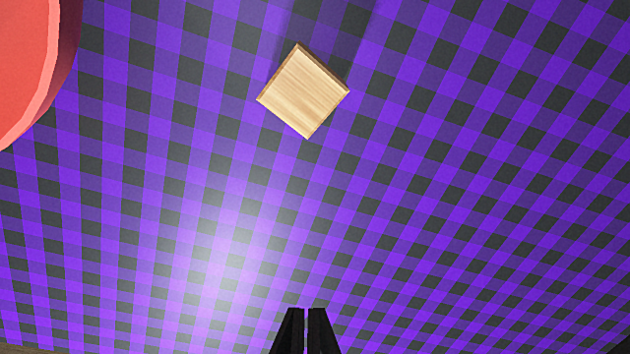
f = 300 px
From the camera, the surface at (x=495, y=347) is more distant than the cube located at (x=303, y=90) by 0.135 m.
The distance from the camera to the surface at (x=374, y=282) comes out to 0.228 m.
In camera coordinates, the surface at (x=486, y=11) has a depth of 0.146 m.
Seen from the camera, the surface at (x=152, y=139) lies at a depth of 0.172 m.
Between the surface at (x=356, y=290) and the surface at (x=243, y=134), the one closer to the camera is the surface at (x=243, y=134).
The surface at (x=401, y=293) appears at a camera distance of 0.234 m.
